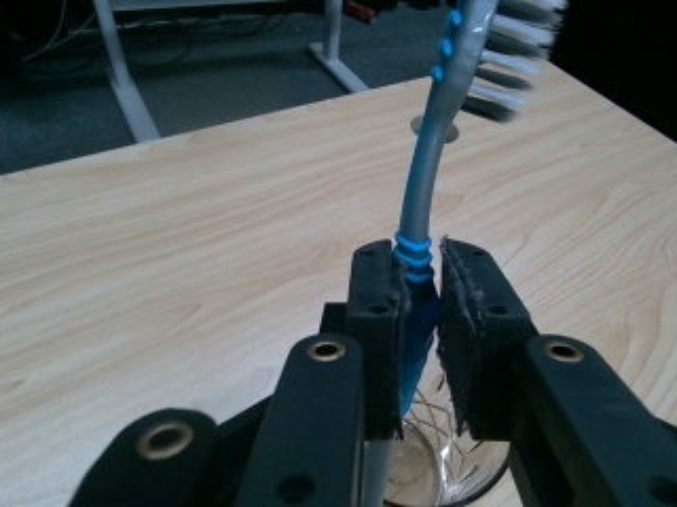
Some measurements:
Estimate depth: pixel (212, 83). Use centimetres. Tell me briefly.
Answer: Roughly 166.2 centimeters from the viewpoint.
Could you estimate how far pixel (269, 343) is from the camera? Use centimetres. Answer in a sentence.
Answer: The depth is 28.4 centimeters.
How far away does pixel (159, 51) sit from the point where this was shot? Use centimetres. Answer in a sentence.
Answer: I'd say 176.2 centimeters.
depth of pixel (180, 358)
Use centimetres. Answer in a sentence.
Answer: The depth is 27.4 centimeters.
